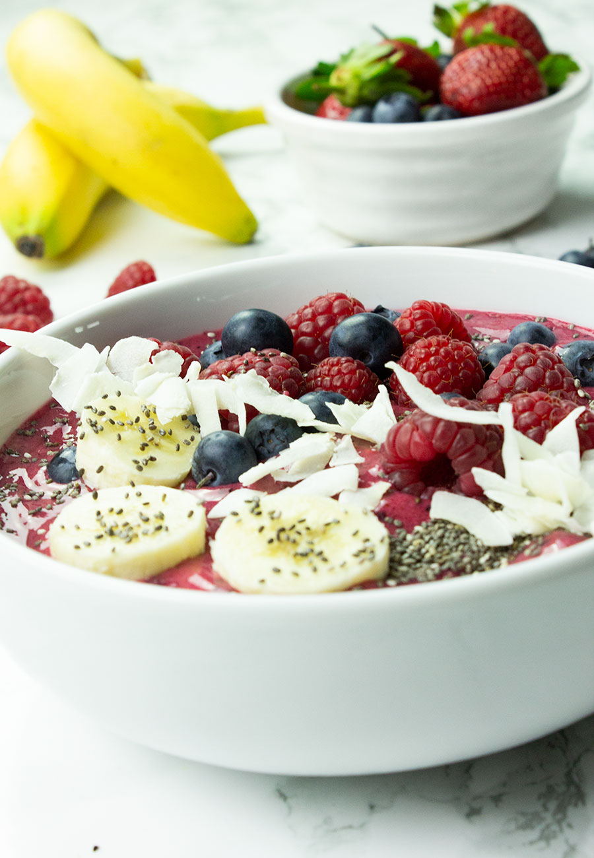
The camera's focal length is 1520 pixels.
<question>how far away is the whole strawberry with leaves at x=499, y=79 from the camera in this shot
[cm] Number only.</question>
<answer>49.5</answer>
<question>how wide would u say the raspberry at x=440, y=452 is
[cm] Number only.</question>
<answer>2.2</answer>
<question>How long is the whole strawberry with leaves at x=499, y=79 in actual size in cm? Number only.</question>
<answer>4.6</answer>
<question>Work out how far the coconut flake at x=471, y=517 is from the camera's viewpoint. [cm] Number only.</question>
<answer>27.6</answer>
